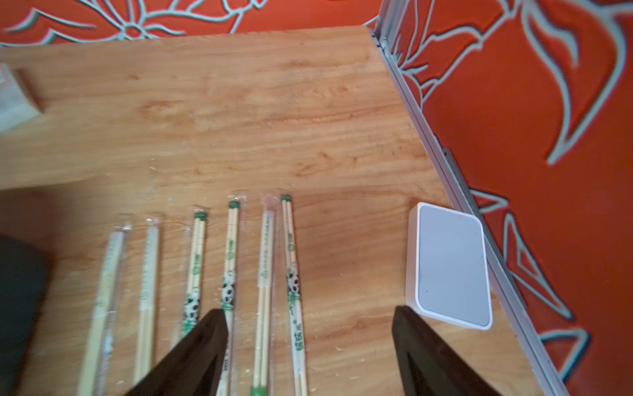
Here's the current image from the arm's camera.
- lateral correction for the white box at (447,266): Right
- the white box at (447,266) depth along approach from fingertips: 4.0 inches
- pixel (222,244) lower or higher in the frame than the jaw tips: Higher
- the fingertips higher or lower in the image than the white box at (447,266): Lower
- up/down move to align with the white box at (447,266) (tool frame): 2.7 inches down
